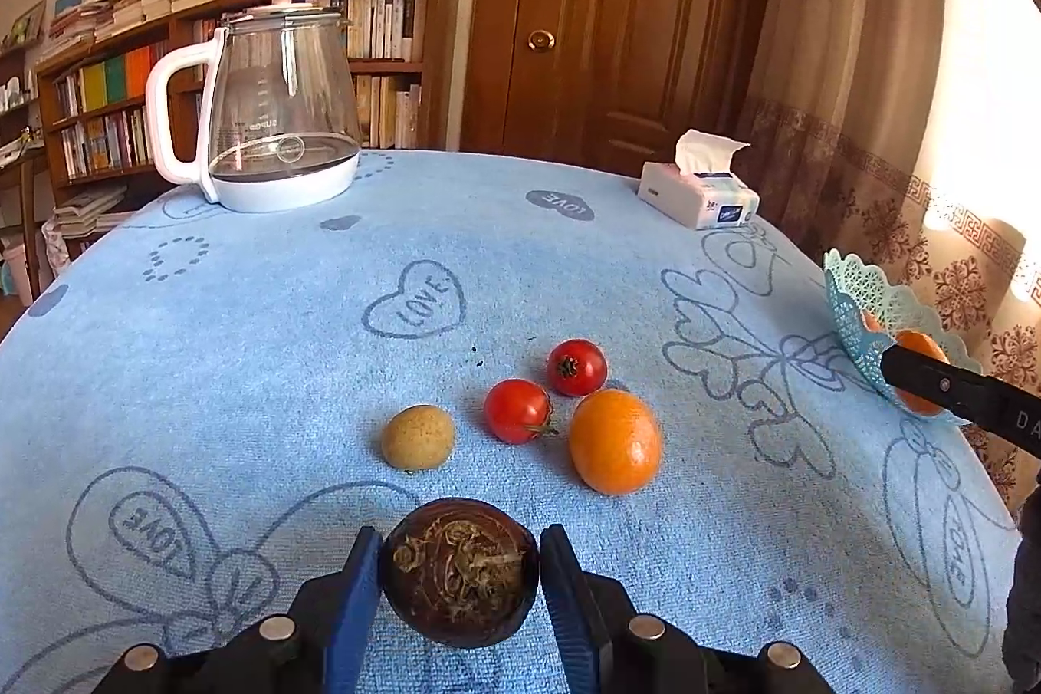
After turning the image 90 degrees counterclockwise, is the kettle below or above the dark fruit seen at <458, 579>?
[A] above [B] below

[B] below

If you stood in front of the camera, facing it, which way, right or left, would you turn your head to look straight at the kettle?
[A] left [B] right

[B] right

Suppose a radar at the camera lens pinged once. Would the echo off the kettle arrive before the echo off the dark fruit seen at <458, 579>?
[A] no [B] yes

[A] no

